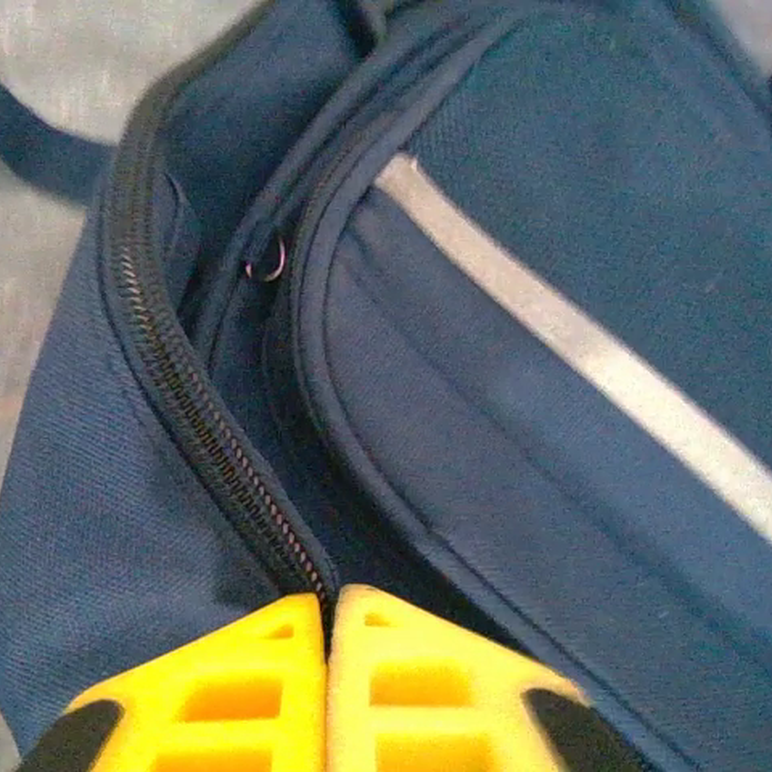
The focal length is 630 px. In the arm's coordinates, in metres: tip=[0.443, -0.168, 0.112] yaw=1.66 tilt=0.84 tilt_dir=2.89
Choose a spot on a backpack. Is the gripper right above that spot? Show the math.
Backpack: at (455, 312)
Going straight down, the gripper lands at: (294, 618)
Gap right in the image ≈ 0.035 m
Gap up in the image ≈ 0.063 m
Image right, in the arm's axes = (cos(yaw), sin(yaw)) = (cos(1.66), sin(1.66)) = (-0.089, 0.996)
Image up, in the arm's axes = (-sin(yaw), cos(yaw)) = (-0.996, -0.089)
Move = gap right * image right + gap up * image up = 0.035 * (-0.089, 0.996) + 0.063 * (-0.996, -0.089) = (-0.066, 0.029) m
Goal = tip + move = (0.443, -0.168) + (-0.066, 0.029) = (0.377, -0.139) m
Distance to move = sqrt((-0.066)^2 + 0.029^2) = 0.072 m
Lined up (within 0.02 m)? 0.072 >= 0.02, so no
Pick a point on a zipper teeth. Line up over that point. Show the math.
Zipper teeth: at (163, 344)
Going straight down, the gripper lands at: (294, 618)
Gap right in the image ≈ -0.029 m
Gap up in the image ≈ 0.040 m
Image right, in the arm's axes = (cos(yaw), sin(yaw)) = (cos(1.66), sin(1.66)) = (-0.089, 0.996)
Image up, in the arm's axes = (-sin(yaw), cos(yaw)) = (-0.996, -0.089)
Move = gap right * image right + gap up * image up = -0.029 * (-0.089, 0.996) + 0.040 * (-0.996, -0.089) = (-0.037, -0.032) m
Goal = tip + move = (0.443, -0.168) + (-0.037, -0.032) = (0.406, -0.200) m
Distance to move = sqrt((-0.037)^2 + (-0.032)^2) = 0.049 m
Lined up already (within 0.02 m)? 0.049 >= 0.02, so no
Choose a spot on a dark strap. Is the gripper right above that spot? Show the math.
Dark strap: at (52, 160)
Going straight down, the gripper lands at: (294, 618)
Gap right in the image ≈ -0.063 m
Gap up in the image ≈ 0.136 m
Image right, in the arm's axes = (cos(yaw), sin(yaw)) = (cos(1.66), sin(1.66)) = (-0.089, 0.996)
Image up, in the arm's axes = (-sin(yaw), cos(yaw)) = (-0.996, -0.089)
Move = gap right * image right + gap up * image up = -0.063 * (-0.089, 0.996) + 0.136 * (-0.996, -0.089) = (-0.130, -0.075) m
Goal = tip + move = (0.443, -0.168) + (-0.130, -0.075) = (0.313, -0.243) m
Distance to move = sqrt((-0.130)^2 + (-0.075)^2) = 0.150 m
Lined up (within 0.02 m)? 0.150 >= 0.02, so no
